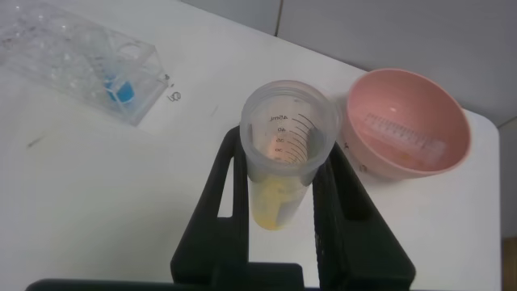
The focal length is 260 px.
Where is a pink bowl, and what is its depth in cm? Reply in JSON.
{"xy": [406, 130], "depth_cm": 36.6}
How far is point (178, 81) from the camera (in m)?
0.40
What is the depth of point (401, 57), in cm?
39.8
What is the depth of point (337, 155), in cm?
10.2
